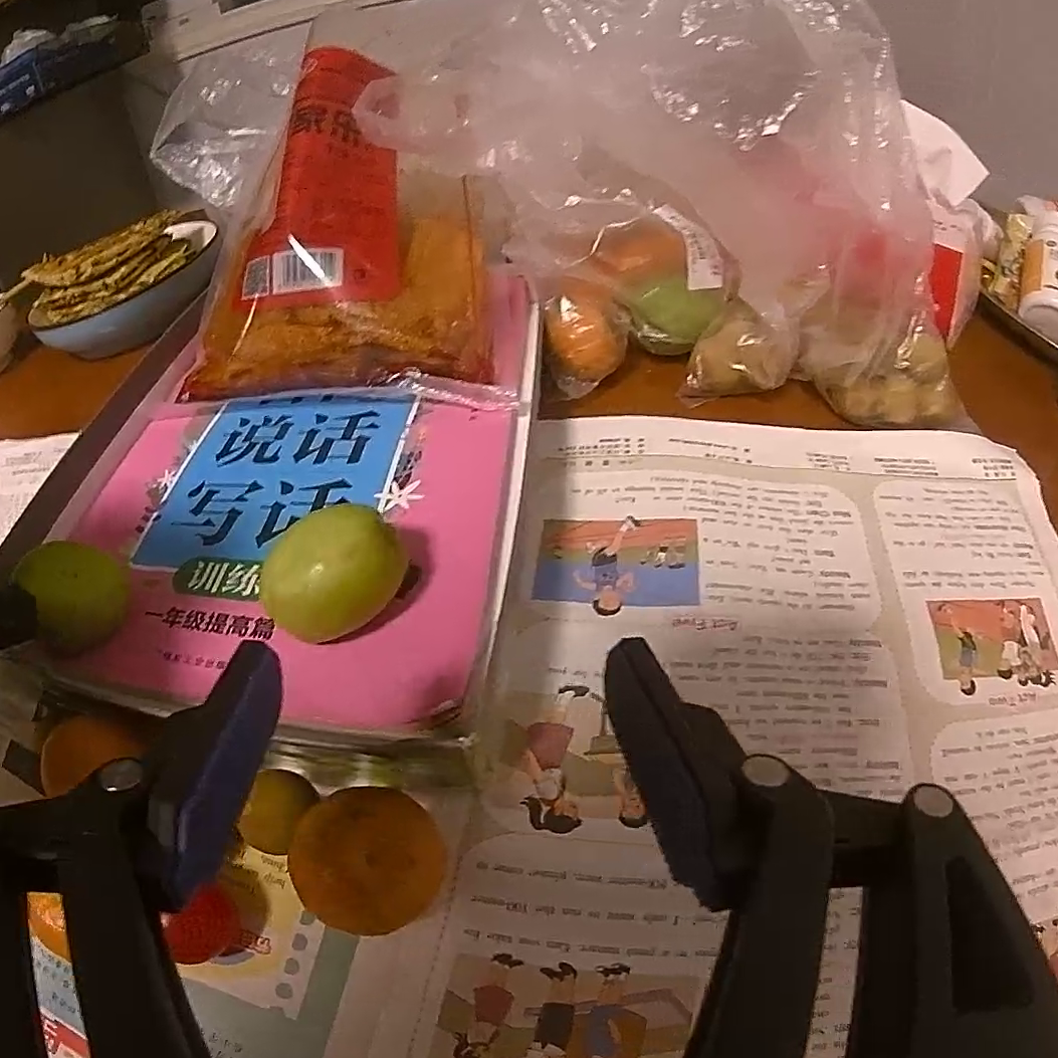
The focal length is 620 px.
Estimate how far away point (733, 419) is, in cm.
26.8
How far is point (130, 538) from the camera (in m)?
0.260
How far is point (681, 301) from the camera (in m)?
0.276
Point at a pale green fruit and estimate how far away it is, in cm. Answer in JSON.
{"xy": [335, 576], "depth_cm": 18.5}
